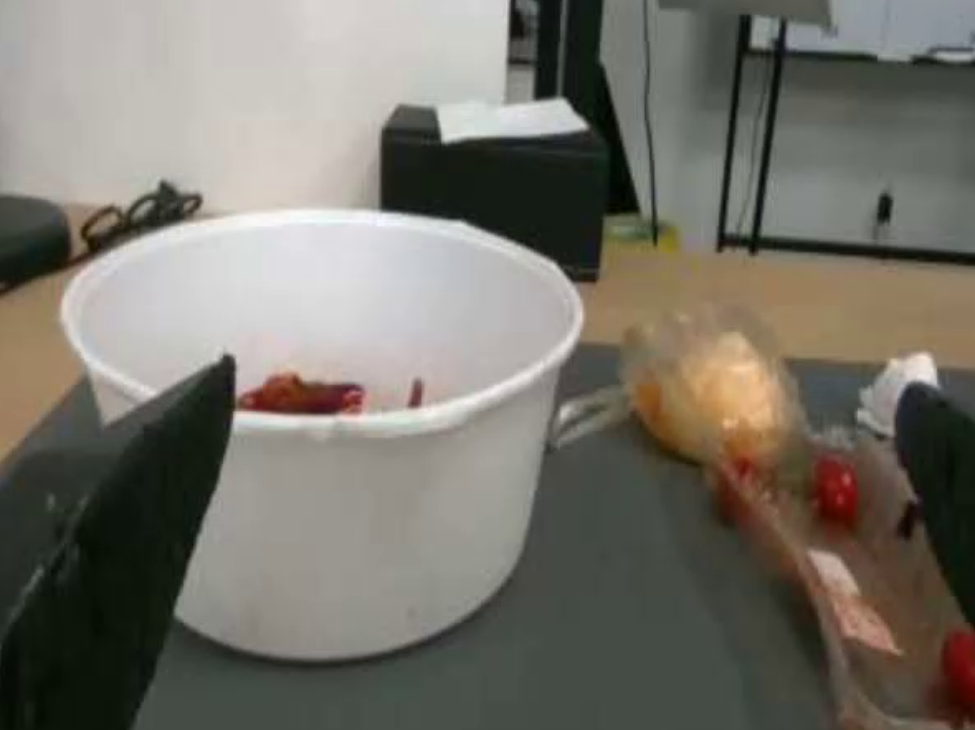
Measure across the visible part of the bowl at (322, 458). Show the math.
True size ≈ 22.1 cm
Opposite edges: (322, 212), (322, 659)
Apparent size = 659 − 212 = 447 px
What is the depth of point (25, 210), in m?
0.684
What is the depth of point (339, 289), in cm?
46.2
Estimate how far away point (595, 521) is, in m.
0.409
